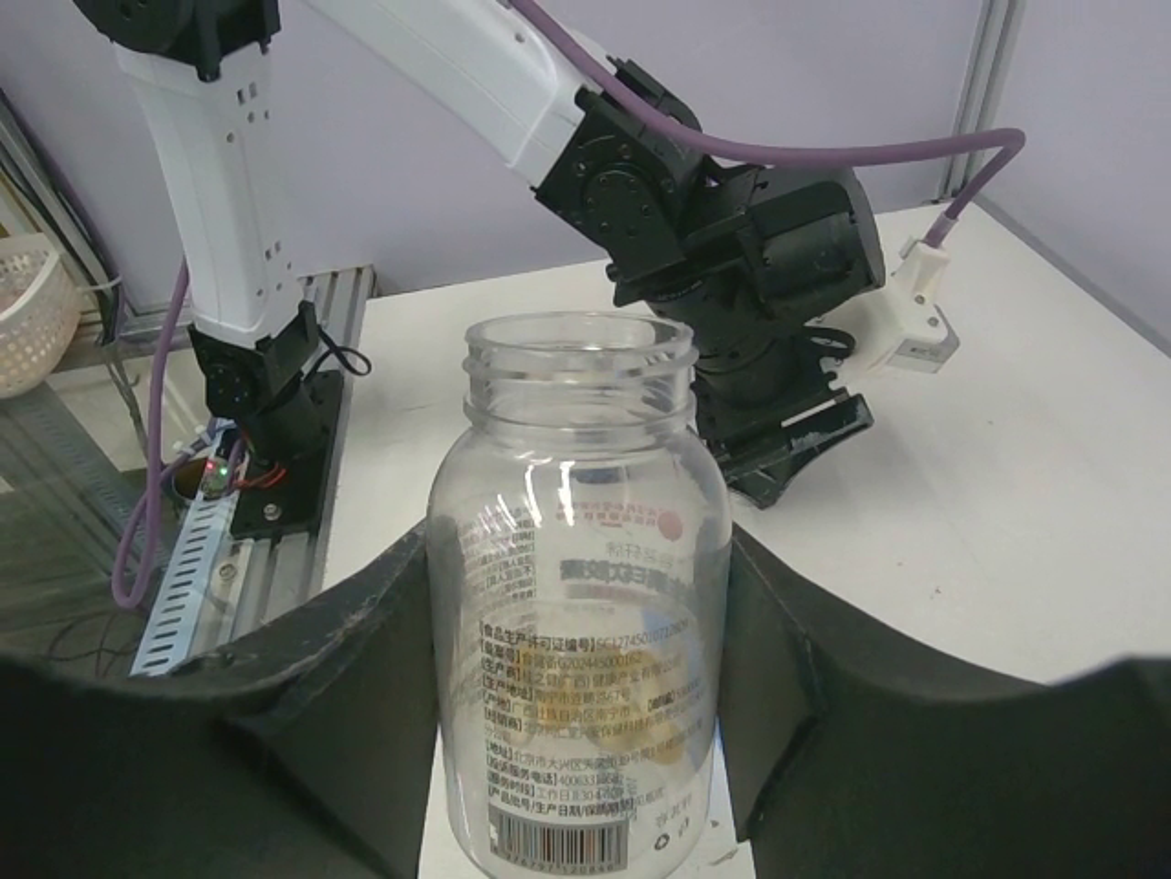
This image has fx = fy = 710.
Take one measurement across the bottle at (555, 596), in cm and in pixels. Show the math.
Actual size ~ 4.8 cm
Edge pixels: (432, 596), (725, 596)
Size in pixels = 725 - 432 = 293 px
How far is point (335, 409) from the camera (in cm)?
64.5
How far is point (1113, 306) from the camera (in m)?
0.675
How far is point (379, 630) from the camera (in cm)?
9.0
